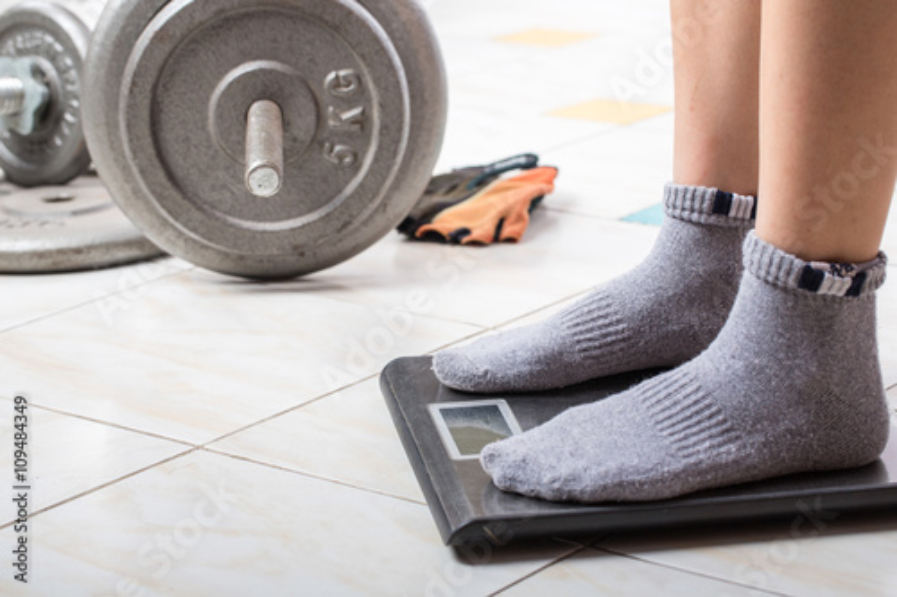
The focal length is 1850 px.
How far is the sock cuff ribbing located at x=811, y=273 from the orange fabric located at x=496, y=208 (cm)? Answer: 64.1 centimetres.
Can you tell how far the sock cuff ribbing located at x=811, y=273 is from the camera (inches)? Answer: 40.1 inches.
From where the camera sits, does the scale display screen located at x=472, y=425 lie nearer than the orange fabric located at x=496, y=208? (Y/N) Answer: Y.
